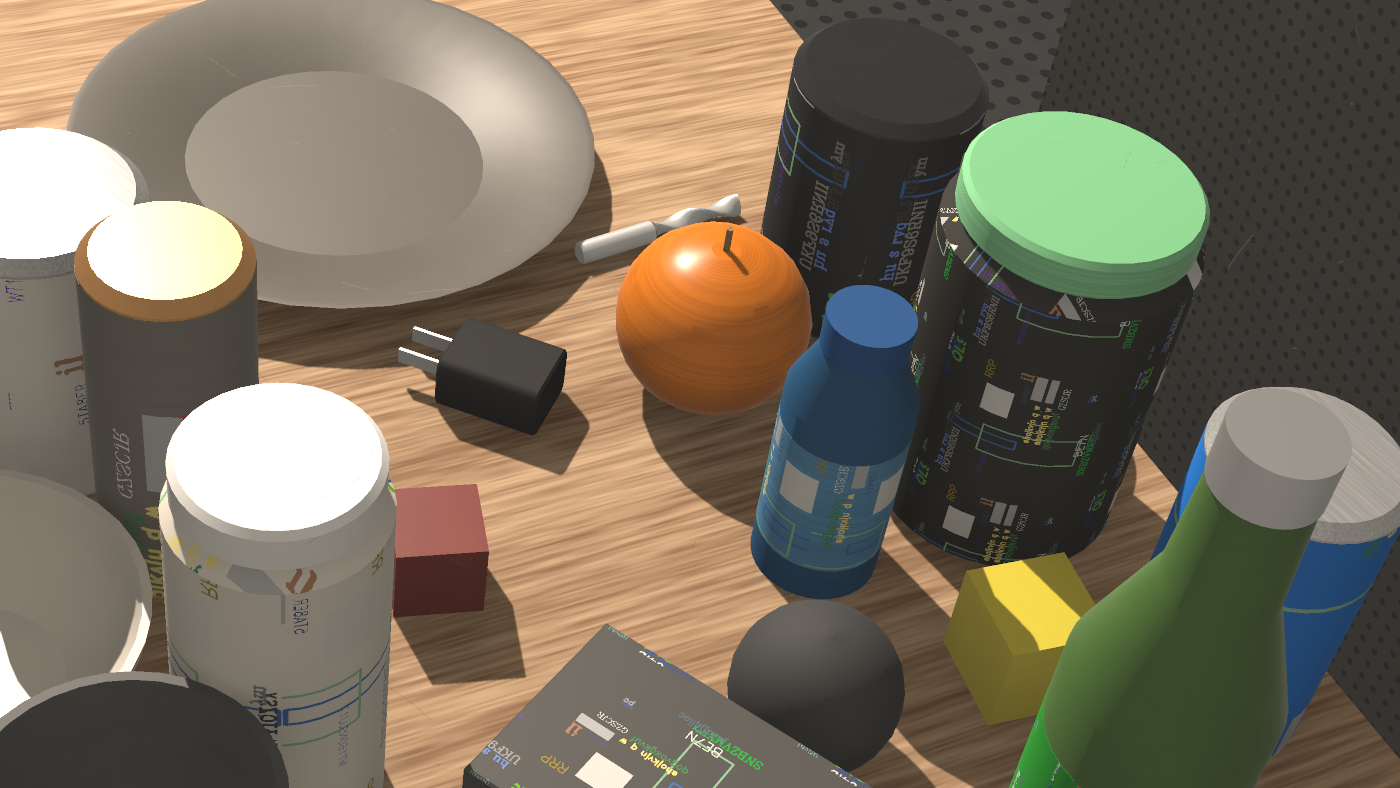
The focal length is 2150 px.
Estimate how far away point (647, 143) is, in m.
0.927
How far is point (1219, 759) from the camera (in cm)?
54.4
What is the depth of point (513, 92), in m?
0.920
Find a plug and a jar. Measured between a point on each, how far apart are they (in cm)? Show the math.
Plug: pixel (493, 373), depth ≈ 78.2 cm
Jar: pixel (1045, 332), depth ≈ 69.1 cm
Difference across the image ≈ 18.6 cm
Depth difference = 78.2 - 69.1 = 9.1 cm
Straight-line distance = √(difference across the image² + depth difference²) = √(18.6² + 9.1²) = 20.7 cm
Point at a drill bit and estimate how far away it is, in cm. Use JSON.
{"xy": [651, 230], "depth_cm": 87.3}
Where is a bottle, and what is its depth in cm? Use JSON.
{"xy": [1197, 621], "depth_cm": 52.9}
